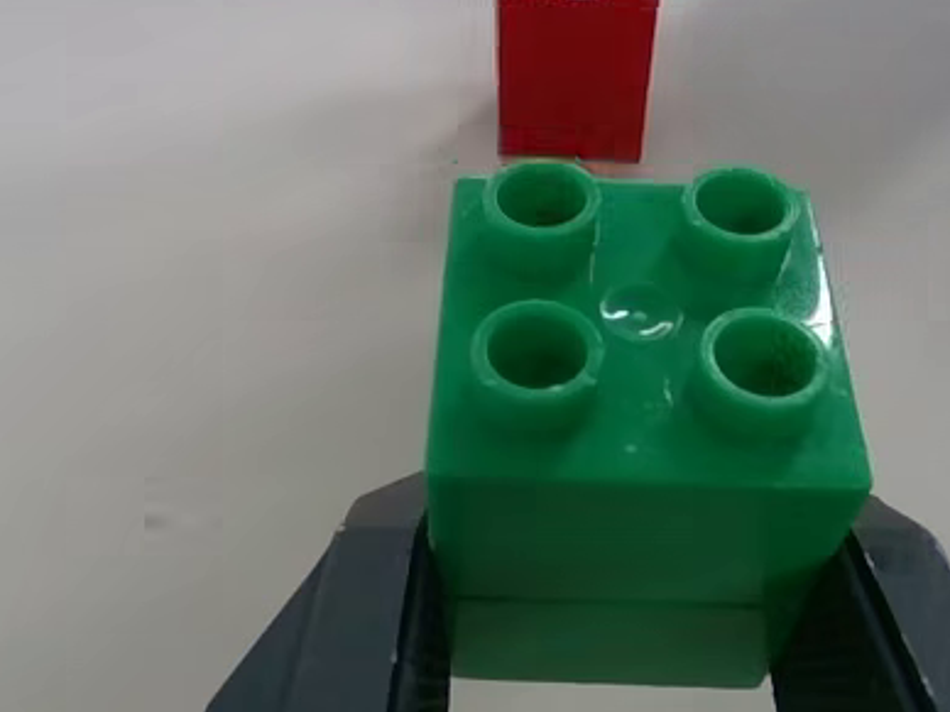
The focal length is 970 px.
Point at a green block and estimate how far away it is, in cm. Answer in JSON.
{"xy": [647, 456], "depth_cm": 7.3}
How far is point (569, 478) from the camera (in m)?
0.07
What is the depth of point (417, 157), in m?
0.22
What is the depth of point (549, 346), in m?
0.08
